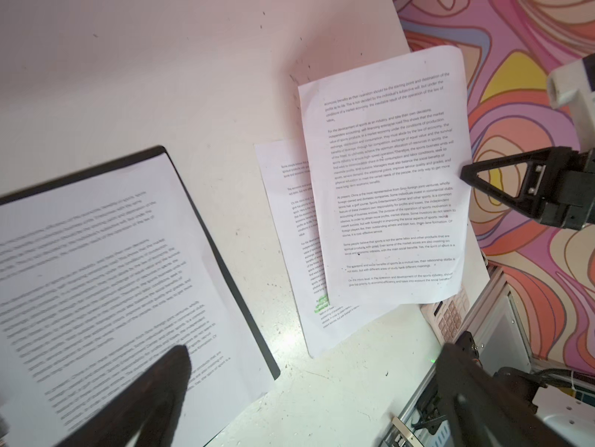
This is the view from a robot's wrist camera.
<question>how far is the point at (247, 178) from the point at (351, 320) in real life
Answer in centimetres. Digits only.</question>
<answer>25.9</answer>
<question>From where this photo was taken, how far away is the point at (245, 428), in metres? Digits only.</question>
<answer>0.317</answer>
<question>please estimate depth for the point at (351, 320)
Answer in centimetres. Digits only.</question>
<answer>39.8</answer>
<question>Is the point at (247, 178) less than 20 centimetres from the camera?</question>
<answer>no</answer>
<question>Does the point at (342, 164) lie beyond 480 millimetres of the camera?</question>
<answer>no</answer>
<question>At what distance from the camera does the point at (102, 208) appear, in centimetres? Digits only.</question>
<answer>26.3</answer>
